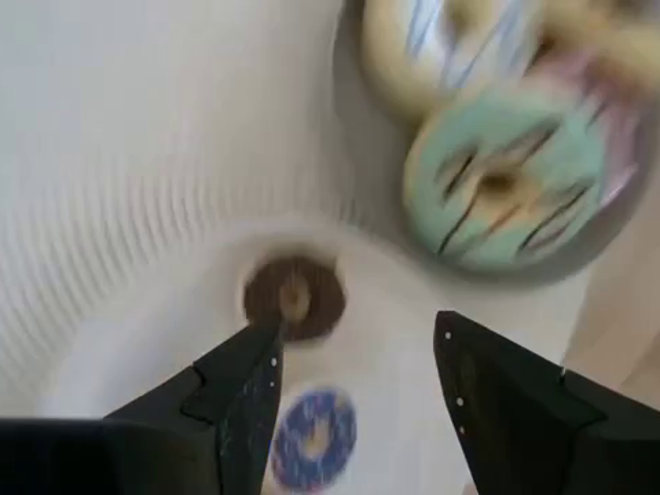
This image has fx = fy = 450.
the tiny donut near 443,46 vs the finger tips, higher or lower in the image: higher
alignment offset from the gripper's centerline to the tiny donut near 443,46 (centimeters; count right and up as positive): (4.8, 7.3)
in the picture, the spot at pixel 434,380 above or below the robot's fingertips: below
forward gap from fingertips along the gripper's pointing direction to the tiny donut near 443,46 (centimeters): 10.9
